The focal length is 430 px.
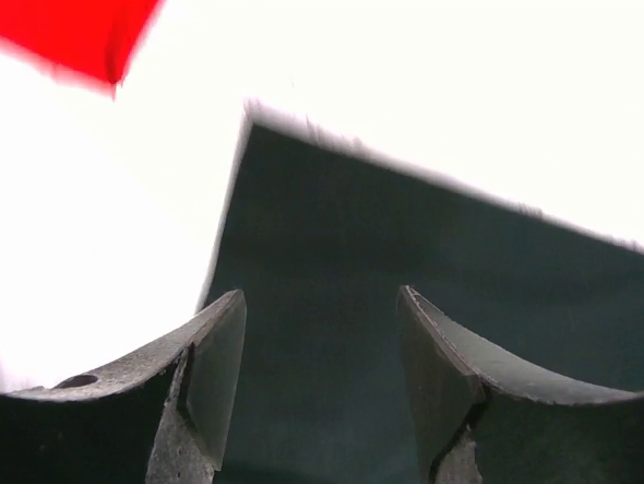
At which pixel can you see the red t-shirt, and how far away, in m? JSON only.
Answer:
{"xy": [79, 21], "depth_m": 0.141}

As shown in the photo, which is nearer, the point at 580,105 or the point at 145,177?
the point at 145,177

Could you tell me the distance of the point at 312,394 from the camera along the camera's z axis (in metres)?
0.249

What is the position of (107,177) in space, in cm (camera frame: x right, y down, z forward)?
(-8.9, -2.7, 17.6)

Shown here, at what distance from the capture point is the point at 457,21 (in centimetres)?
18.1

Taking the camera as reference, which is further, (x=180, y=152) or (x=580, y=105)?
(x=580, y=105)

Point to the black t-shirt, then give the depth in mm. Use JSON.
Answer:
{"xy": [460, 247], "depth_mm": 229}

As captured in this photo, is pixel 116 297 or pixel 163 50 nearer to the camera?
pixel 163 50

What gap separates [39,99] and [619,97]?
26.1cm

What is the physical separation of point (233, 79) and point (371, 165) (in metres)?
0.071

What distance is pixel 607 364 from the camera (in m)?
0.295

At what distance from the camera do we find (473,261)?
0.234 meters

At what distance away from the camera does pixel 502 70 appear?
19.4 centimetres

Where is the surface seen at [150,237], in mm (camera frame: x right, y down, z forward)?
(-77, -2, 191)

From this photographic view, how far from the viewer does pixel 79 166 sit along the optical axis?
0.172 metres

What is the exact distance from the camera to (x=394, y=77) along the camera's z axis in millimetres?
185

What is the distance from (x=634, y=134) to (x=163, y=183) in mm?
238

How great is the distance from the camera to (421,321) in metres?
0.113

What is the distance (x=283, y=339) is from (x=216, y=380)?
0.120 meters
